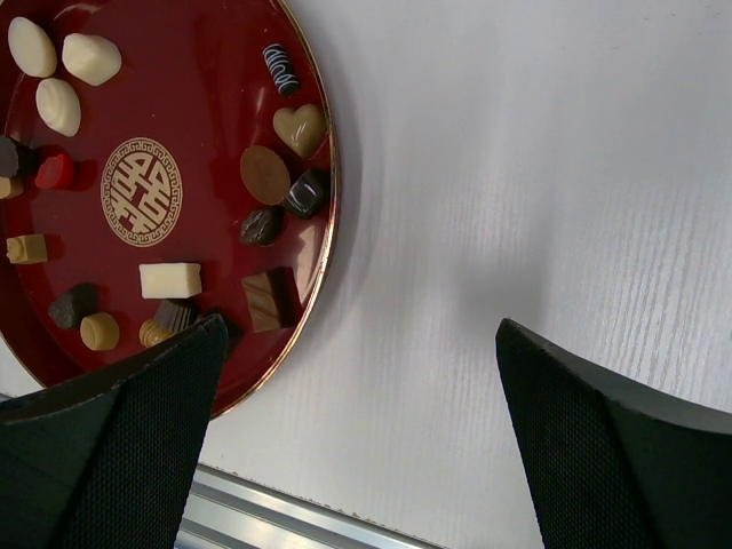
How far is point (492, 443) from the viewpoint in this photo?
22.7cm

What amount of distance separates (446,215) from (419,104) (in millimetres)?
58

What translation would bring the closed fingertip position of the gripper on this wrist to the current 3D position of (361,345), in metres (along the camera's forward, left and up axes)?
(0.099, 0.000, -0.022)

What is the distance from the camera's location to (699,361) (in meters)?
0.192

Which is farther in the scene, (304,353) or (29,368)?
(29,368)

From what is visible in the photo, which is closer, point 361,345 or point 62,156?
point 361,345

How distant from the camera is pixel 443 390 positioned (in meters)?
0.234

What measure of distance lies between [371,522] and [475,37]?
0.869 ft

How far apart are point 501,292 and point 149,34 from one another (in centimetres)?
26.2

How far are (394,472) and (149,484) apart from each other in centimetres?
17.5

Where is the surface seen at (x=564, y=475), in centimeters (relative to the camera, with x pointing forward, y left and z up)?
(9.9, -4.4, -4.5)

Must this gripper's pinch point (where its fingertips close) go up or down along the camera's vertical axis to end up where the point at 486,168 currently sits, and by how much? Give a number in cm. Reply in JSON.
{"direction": "up", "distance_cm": 6.9}

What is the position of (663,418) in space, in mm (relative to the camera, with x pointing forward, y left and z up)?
(70, -47, -23)

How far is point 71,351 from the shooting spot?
0.325 m

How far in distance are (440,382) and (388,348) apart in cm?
3.3

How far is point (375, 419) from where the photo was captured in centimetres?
24.9

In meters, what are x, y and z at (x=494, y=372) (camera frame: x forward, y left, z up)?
(0.224, -0.064, -0.049)

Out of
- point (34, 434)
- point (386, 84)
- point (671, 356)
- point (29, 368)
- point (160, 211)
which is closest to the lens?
point (34, 434)

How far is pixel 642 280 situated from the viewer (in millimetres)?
197

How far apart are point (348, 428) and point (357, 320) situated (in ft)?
0.207

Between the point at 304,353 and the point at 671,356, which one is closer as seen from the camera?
the point at 671,356

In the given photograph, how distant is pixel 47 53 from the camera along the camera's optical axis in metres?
0.292

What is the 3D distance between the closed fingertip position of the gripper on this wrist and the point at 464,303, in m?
0.092

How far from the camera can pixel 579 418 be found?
9.2 cm

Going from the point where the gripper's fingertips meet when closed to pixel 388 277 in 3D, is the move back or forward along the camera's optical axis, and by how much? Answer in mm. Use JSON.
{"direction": "forward", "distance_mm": 90}

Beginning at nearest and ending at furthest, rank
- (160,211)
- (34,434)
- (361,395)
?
(34,434)
(361,395)
(160,211)

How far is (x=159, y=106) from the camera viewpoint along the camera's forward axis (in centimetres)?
27.8
